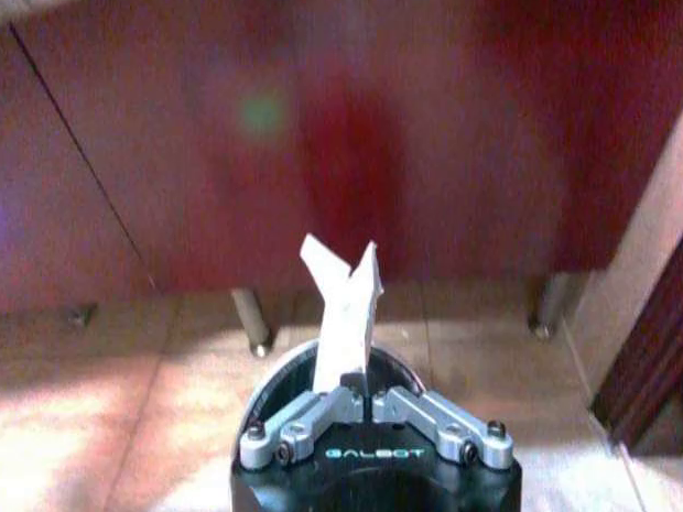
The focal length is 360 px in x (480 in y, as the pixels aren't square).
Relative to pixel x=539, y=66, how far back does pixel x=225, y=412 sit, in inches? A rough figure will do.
Around 14 inches

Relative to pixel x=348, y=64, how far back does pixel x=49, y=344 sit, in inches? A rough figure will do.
Around 20 inches

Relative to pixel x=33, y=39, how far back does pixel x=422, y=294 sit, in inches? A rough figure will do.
Around 17 inches

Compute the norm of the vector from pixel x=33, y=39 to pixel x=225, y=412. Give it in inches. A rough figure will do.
Around 22 inches

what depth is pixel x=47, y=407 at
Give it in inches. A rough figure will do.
Around 32 inches

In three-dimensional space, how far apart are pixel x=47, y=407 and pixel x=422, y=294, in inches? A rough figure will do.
Around 34 inches

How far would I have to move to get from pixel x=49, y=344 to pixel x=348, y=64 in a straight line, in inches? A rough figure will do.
Around 38 inches

